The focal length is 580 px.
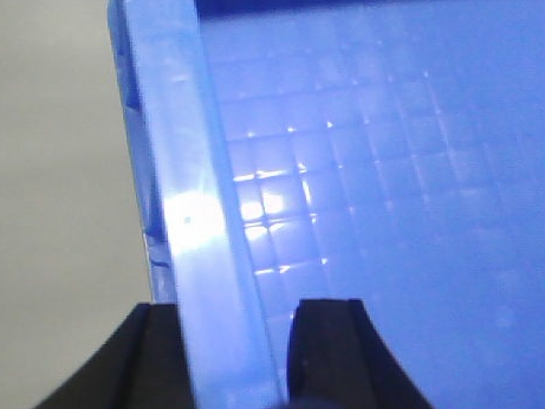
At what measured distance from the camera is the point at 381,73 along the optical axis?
30.7 centimetres

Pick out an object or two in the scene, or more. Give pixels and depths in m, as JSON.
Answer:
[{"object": "blue bin", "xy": [430, 150], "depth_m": 0.297}]

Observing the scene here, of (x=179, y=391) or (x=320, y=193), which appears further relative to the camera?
(x=320, y=193)

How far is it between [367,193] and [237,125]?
76mm

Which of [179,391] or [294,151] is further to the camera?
[294,151]

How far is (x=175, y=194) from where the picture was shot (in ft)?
0.349

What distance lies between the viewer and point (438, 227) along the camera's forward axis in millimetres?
316

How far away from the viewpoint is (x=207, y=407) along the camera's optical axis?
4.16 inches

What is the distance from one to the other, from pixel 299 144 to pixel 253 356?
0.179m

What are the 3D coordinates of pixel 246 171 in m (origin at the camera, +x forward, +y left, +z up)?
(0.302, 0.013, 0.017)

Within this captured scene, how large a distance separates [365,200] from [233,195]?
0.188 m

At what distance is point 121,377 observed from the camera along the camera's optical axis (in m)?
0.085

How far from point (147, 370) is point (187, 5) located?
8.5cm

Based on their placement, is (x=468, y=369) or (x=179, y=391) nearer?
(x=179, y=391)

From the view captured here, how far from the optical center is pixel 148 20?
0.117 meters

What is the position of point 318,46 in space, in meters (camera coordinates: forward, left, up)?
(0.312, -0.025, 0.085)

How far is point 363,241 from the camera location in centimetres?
29.7

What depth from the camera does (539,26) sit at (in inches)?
14.27
